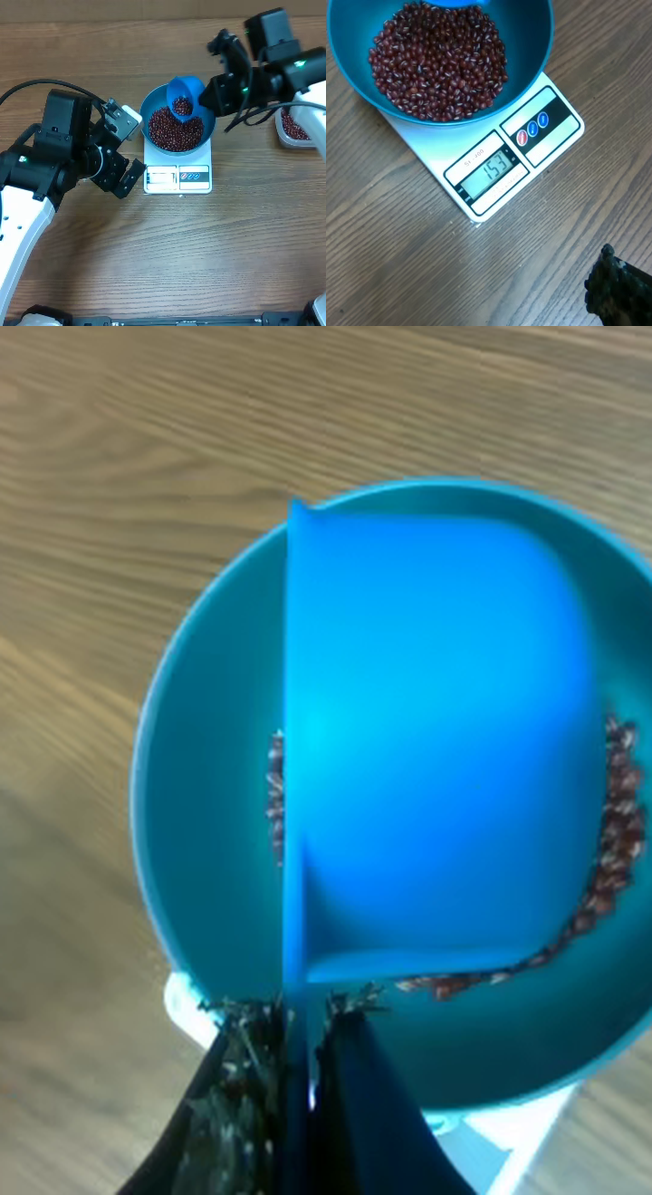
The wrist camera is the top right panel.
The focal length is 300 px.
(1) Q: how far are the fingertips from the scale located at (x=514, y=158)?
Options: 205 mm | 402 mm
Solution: 205 mm
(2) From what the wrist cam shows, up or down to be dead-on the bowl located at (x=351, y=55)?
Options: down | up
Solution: up
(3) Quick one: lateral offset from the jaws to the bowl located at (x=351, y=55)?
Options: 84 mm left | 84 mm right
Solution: 84 mm left
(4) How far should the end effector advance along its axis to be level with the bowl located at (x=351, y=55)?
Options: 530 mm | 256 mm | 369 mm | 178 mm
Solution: 178 mm
